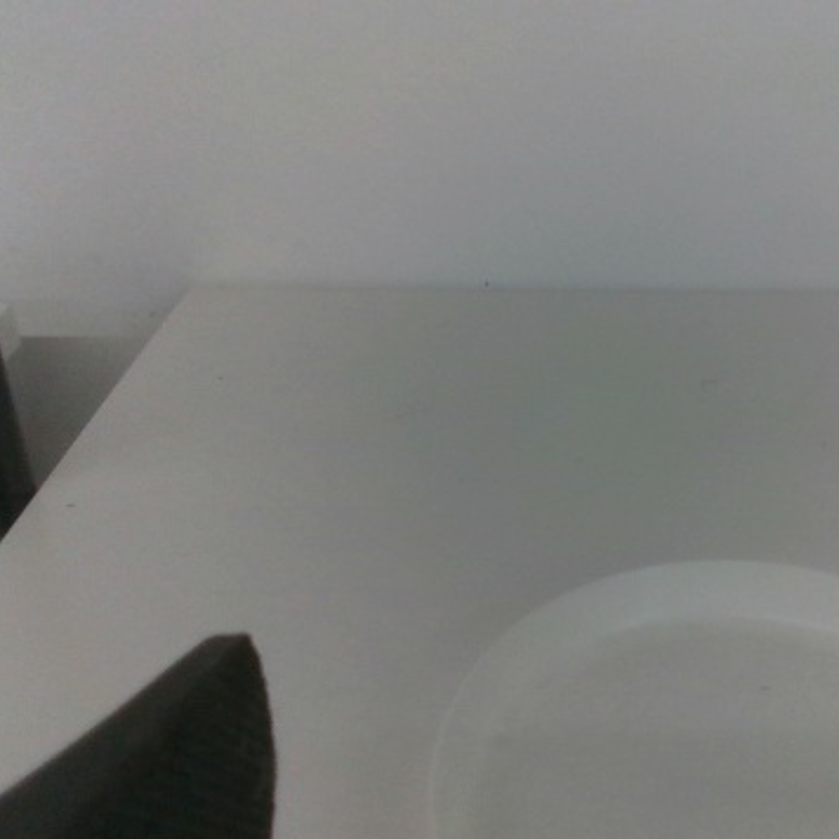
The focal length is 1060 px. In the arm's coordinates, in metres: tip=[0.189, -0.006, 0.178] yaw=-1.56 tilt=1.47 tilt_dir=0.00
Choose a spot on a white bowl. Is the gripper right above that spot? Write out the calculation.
White bowl: at (686, 705)
Where the gripper would land: below the picture
Gap right in the picture ≈ 0.039 m
Gap up in the picture ≈ 0.162 m
Picture right, in the arm's axes = (cos(yaw), sin(yaw)) = (cos(-1.56), sin(-1.56)) = (0.011, -1.000)
Picture up, in the arm's axes = (-sin(yaw), cos(yaw)) = (1.000, 0.011)
Move = gap right × picture right + gap up × picture up = 0.039 × (0.011, -1.000) + 0.162 × (1.000, 0.011) = (0.162, -0.037) m
Goal = tip + move = (0.189, -0.006) + (0.162, -0.037) = (0.351, -0.043) m
Distance to move = √(0.162² + (-0.037)²) = 0.166 m
Lined up (within 0.02 m)? 0.166 ≥ 0.02, so no
